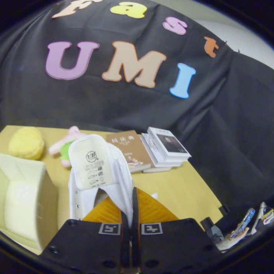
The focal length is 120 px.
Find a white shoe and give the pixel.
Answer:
(98, 167)

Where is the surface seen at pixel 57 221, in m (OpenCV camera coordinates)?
(-0.241, 0.294, 0.232)

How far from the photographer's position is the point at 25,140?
335mm

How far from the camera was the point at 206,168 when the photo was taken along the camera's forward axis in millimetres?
974

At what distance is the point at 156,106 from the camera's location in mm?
898

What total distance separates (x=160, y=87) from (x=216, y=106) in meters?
0.613

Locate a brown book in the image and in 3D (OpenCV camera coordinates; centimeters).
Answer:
(129, 150), at (-3.6, 7.3, 58.2)

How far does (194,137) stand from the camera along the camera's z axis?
114.8 cm

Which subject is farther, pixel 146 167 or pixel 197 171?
pixel 197 171

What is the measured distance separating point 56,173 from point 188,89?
1.034 metres

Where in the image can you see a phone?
(243, 224)

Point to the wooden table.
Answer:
(178, 190)

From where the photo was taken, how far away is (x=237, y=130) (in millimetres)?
770

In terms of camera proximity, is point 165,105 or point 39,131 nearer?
point 39,131

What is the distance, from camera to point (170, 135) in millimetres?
776

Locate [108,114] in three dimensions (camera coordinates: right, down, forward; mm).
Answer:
(-199, -179, 842)

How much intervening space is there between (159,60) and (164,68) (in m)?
0.078

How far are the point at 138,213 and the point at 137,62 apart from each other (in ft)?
2.724

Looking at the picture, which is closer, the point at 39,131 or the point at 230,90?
the point at 39,131

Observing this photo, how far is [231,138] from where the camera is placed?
80.6 cm

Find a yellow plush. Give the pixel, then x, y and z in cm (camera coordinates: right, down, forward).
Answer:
(27, 142), at (-41.2, 2.0, 33.4)

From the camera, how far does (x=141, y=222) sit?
0.072 metres
